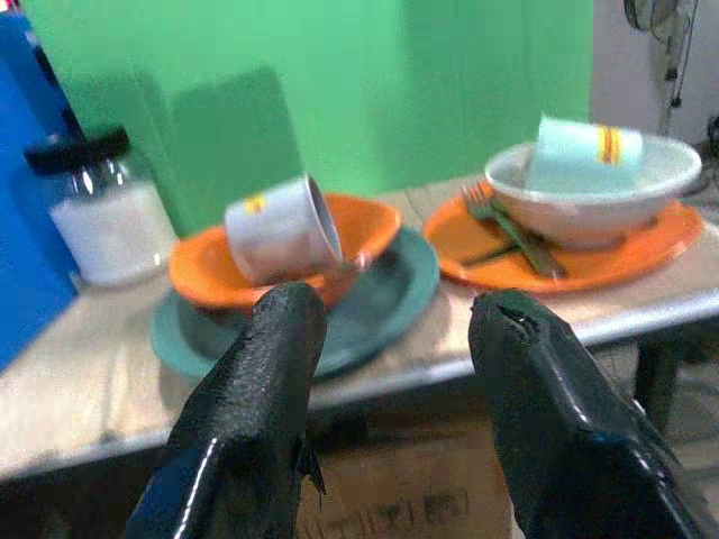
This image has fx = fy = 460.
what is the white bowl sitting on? an orange plate
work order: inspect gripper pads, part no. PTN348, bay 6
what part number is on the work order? the part number is PTN348.
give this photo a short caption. gripper facing a table of stacked dishes
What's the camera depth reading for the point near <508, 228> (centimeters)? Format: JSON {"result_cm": 40.7}
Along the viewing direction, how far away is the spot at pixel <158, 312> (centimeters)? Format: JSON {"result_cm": 37.0}
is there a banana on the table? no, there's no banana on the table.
